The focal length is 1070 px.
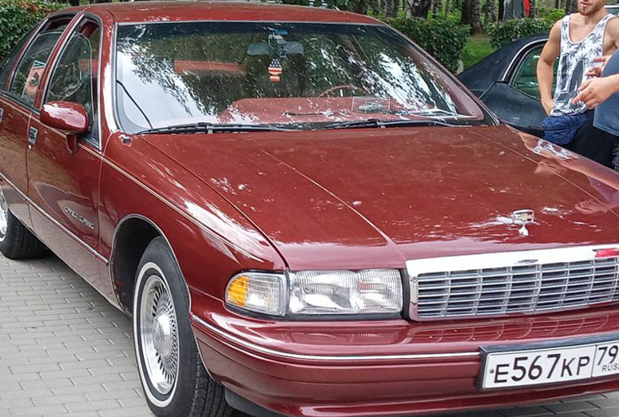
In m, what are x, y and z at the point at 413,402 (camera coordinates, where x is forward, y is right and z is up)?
(3.45, 0.34, -0.63)

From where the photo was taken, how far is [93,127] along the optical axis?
187 inches

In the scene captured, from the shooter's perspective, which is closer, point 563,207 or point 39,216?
point 563,207

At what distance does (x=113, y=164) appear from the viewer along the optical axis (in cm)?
443

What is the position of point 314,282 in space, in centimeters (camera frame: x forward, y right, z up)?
(342, 2, -24)

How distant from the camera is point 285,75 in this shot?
494 centimetres

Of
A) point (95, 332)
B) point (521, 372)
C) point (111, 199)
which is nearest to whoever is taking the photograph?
point (521, 372)

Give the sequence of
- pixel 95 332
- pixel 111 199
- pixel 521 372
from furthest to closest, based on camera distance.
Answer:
pixel 95 332
pixel 111 199
pixel 521 372

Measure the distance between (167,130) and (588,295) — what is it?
187 cm

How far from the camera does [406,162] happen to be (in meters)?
4.24

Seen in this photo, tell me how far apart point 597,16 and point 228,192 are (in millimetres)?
3051

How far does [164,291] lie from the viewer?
4101 millimetres

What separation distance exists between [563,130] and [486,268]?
2.58m

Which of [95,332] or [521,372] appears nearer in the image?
[521,372]

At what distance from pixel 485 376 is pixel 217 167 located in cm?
132

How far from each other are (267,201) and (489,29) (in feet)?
44.5

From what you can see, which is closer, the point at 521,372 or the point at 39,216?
the point at 521,372

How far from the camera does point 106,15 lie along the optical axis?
206 inches

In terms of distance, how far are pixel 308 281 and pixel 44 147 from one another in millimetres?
2412

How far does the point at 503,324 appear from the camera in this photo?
11.6ft

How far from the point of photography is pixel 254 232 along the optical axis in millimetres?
3528

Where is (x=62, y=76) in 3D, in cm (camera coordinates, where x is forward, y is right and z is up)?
(550, -125, 67)

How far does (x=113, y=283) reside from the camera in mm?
4497
